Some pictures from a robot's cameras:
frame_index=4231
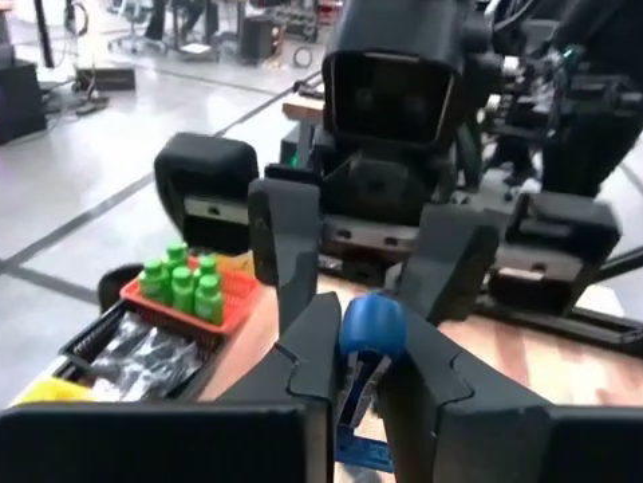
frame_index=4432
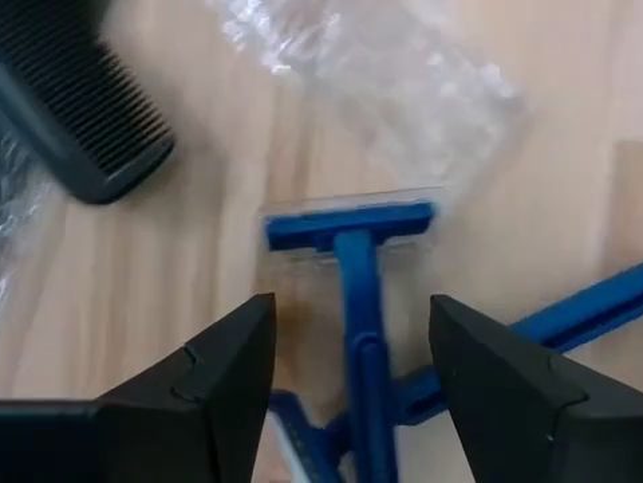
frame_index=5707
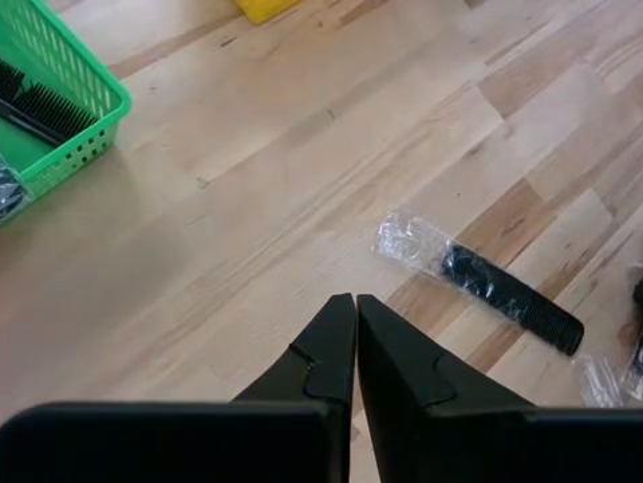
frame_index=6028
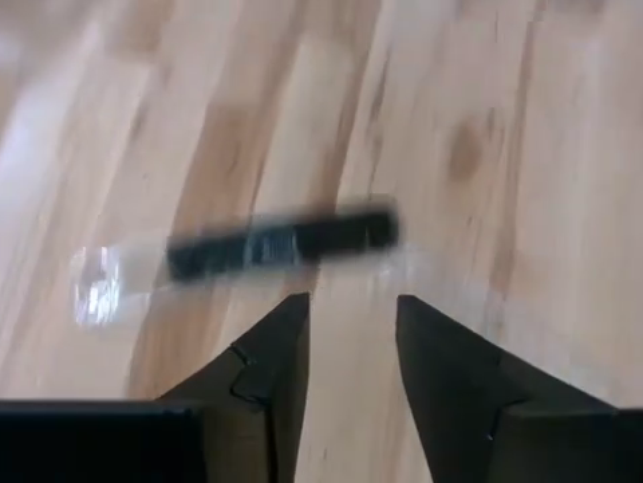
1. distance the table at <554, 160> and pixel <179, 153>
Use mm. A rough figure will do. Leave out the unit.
213
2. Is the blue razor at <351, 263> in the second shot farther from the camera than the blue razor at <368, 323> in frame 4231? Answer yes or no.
yes
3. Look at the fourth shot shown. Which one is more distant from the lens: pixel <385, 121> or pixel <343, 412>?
pixel <385, 121>
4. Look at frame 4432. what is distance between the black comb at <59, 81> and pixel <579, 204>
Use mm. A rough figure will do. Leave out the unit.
134
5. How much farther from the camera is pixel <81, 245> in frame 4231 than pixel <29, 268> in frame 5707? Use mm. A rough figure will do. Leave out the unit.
1892
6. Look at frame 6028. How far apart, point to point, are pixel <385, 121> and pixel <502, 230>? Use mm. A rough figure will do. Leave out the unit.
90
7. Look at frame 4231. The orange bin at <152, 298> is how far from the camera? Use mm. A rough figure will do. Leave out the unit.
557
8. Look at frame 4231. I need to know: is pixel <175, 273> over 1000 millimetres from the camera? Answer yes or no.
no
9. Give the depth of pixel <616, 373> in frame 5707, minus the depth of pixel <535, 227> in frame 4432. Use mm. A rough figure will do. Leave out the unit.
223
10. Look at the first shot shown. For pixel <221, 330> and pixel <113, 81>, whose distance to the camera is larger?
pixel <113, 81>
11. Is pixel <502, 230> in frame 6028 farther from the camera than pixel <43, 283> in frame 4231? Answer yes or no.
no
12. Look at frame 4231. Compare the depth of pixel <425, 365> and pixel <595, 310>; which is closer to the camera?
pixel <425, 365>
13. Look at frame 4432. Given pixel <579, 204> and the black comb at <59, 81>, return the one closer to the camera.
black comb at <59, 81>
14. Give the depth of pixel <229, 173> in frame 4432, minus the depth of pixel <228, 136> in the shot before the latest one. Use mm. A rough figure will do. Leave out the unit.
-189
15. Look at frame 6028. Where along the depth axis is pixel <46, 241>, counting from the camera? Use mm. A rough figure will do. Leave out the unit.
248
